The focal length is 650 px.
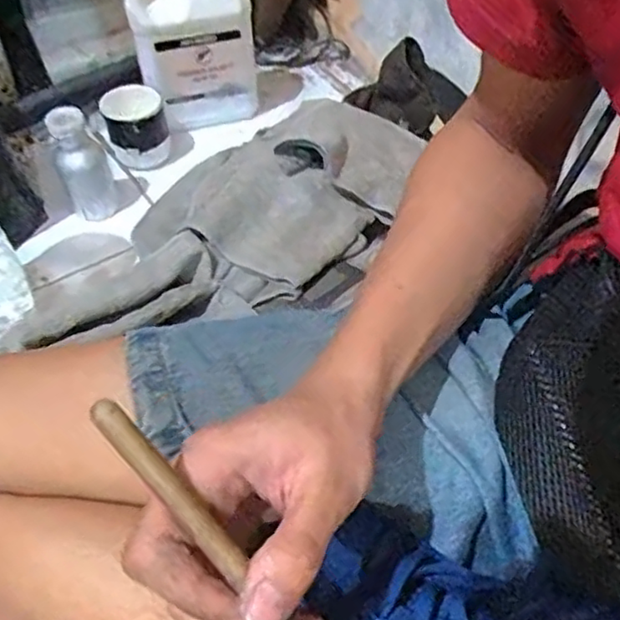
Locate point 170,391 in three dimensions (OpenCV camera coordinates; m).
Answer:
(-0.077, 0.045, 0.360)

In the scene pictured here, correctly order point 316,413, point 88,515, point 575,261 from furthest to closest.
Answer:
point 575,261
point 88,515
point 316,413

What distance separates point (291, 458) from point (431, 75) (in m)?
0.56

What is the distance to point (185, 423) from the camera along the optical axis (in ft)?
1.16

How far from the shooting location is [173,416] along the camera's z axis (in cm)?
35.2

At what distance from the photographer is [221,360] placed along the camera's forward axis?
1.244ft

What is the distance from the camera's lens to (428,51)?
0.75 metres

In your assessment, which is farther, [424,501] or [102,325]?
[102,325]

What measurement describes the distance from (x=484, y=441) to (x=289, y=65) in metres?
0.68

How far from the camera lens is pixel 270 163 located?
0.64 meters

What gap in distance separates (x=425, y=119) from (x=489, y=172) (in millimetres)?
320

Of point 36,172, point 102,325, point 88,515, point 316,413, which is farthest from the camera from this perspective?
point 36,172

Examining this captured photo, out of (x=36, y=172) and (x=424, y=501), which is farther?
(x=36, y=172)

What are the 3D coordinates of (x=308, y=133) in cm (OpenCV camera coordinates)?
(0.0, -16.7, 63.5)

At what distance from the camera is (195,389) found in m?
0.36

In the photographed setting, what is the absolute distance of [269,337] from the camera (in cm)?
39.3

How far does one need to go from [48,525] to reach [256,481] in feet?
0.48

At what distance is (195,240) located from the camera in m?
0.59

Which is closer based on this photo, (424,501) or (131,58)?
(424,501)

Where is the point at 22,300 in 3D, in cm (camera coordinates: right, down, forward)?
(-25.6, -0.7, 59.6)

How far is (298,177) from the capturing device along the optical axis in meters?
0.62

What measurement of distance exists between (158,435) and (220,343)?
0.07 meters

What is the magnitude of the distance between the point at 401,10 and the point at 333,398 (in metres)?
0.61
